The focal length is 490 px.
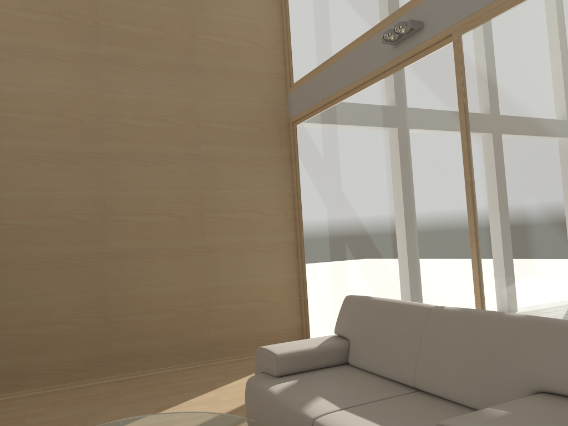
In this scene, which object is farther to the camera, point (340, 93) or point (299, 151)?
point (299, 151)

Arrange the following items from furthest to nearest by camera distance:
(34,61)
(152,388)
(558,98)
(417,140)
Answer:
(34,61), (152,388), (417,140), (558,98)

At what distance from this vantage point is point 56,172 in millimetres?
4728

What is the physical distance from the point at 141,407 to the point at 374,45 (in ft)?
11.8

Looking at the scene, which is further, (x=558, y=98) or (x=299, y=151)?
(x=299, y=151)

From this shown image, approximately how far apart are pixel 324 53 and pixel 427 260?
2.52 metres

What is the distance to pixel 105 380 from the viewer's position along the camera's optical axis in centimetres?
475

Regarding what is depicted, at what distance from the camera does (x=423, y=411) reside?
7.35 ft

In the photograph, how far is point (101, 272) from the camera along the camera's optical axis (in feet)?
15.8

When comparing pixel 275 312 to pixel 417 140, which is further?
pixel 275 312

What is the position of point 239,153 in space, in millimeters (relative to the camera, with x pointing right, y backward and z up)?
(-498, -5558, 674)

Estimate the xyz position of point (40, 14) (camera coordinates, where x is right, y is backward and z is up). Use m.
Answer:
(-2.36, -4.78, 1.93)

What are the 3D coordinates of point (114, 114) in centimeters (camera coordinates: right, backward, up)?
(-172, -500, 100)

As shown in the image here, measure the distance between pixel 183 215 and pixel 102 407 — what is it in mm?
2032

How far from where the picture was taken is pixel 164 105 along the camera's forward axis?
206 inches

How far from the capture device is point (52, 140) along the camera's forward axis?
4.73 metres

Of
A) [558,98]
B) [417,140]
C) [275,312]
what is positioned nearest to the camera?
[558,98]

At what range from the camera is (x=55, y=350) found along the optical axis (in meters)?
4.60

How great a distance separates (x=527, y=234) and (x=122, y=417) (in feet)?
10.2

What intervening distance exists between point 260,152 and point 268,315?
73.5 inches

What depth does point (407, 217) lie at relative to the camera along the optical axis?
4.03 m

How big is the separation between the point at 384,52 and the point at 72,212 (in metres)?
3.25

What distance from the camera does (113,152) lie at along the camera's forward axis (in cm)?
497
